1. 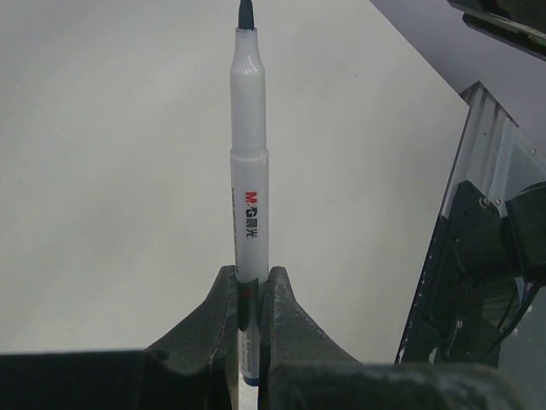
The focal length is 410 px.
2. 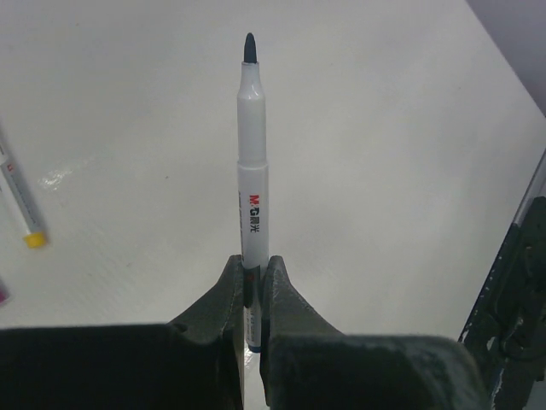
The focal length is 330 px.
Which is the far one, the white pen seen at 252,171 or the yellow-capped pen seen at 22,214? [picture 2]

Looks like the yellow-capped pen.

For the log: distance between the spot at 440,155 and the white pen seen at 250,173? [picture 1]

Around 459 mm.

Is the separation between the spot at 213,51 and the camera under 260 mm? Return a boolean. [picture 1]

false

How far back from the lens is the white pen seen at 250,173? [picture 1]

Roughly 108 mm.

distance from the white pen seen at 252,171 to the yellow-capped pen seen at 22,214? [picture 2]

It comes to 181 mm.

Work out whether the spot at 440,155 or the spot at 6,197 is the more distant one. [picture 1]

The spot at 440,155 is further.

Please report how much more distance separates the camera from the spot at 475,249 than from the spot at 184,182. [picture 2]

That's about 133 mm.

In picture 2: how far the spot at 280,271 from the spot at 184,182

The distance is about 148 mm.

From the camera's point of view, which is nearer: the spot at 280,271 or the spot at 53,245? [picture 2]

That's the spot at 280,271.

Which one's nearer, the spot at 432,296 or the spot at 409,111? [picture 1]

the spot at 432,296

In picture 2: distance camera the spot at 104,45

It's about 244 mm away.

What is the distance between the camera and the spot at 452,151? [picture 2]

Roughly 400 mm from the viewpoint.

